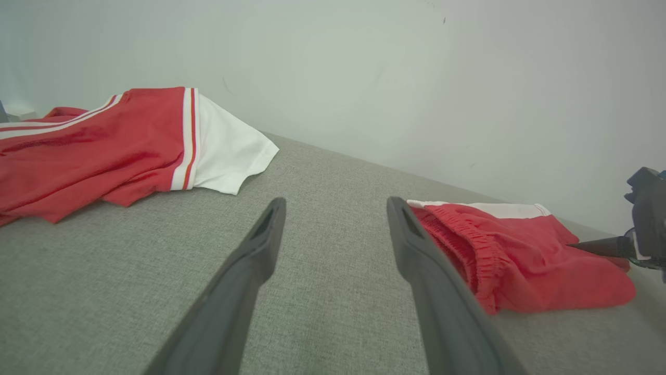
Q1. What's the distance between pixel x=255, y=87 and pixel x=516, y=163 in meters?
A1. 0.606

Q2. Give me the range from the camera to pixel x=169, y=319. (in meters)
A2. 0.158

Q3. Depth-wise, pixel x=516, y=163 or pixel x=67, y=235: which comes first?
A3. pixel x=67, y=235

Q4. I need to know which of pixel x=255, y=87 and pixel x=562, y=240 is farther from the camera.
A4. pixel x=255, y=87

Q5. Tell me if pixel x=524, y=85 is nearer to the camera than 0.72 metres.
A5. Yes.

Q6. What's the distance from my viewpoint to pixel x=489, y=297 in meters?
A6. 0.191

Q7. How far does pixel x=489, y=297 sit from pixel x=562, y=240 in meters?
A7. 0.244

